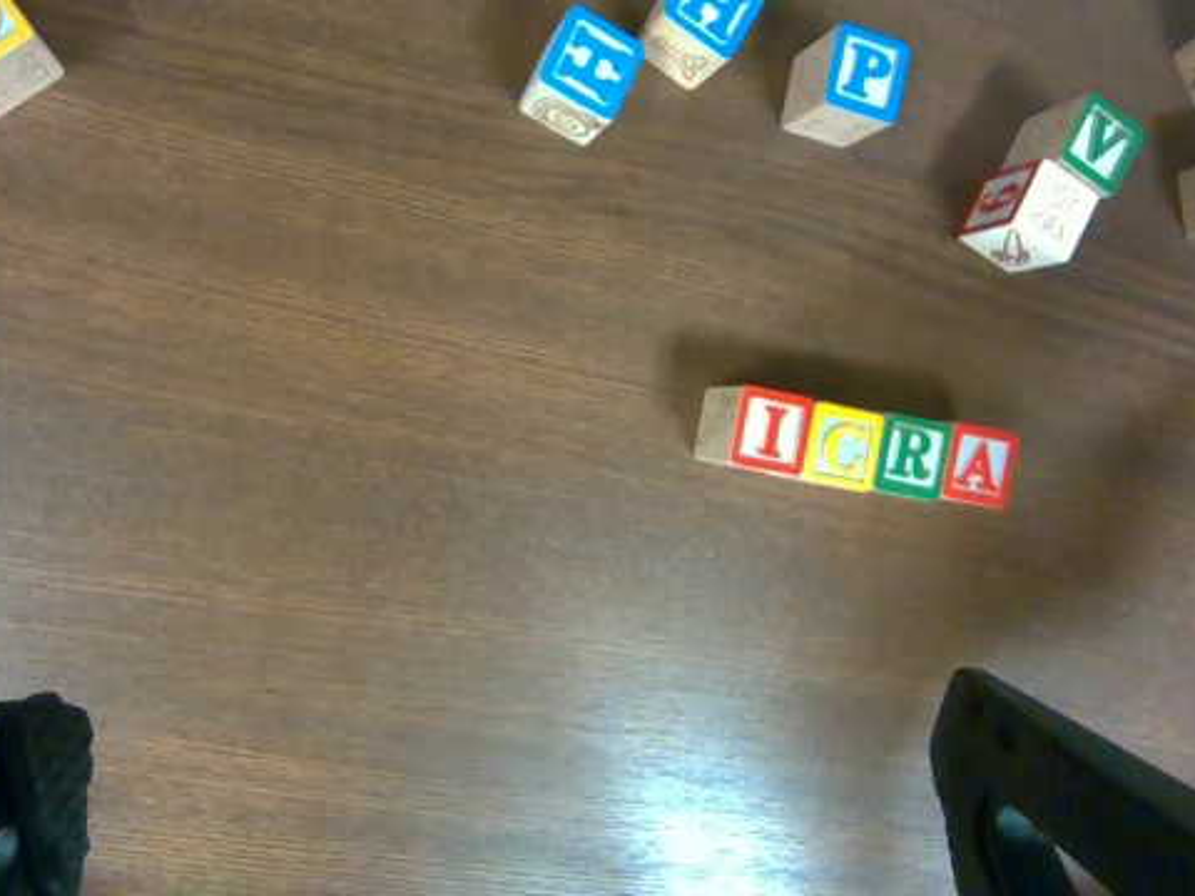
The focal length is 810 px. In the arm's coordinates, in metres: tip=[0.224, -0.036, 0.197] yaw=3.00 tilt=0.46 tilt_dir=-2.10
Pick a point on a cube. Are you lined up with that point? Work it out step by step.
Cube: pixel (1036, 202)
Going straight down, the gripper lands at: (378, 521)
Gap right in the image ≈ 0.252 m
Gap up in the image ≈ 0.127 m
Image right, in the arm's axes = (cos(yaw), sin(yaw)) = (cos(3.00), sin(3.00)) = (-0.990, 0.141)
Image up, in the arm's axes = (-sin(yaw), cos(yaw)) = (-0.141, -0.990)
Move = gap right × image right + gap up × image up = 0.252 × (-0.990, 0.141) + 0.127 × (-0.141, -0.990) = (-0.267, -0.090) m
Target = tip + move = (0.224, -0.036) + (-0.267, -0.090) = (-0.043, -0.126) m
Length of the move = √((-0.267)² + (-0.090)²) = 0.282 m
Lined up (within 0.02 m)? 0.282 ≥ 0.02, so no
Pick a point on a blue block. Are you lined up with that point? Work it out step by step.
Blue block: pixel (870, 73)
Going straight down, the gripper lands at: (378, 521)
Gap right in the image ≈ 0.177 m
Gap up in the image ≈ 0.169 m
Image right, in the arm's axes = (cos(yaw), sin(yaw)) = (cos(3.00), sin(3.00)) = (-0.990, 0.141)
Image up, in the arm's axes = (-sin(yaw), cos(yaw)) = (-0.141, -0.990)
Move = gap right × image right + gap up × image up = 0.177 × (-0.990, 0.141) + 0.169 × (-0.141, -0.990) = (-0.199, -0.142) m
Target = tip + move = (0.224, -0.036) + (-0.199, -0.142) = (0.025, -0.178) m
Length of the move = √((-0.199)² + (-0.142)²) = 0.244 m
Lined up (within 0.02 m)? 0.244 ≥ 0.02, so no
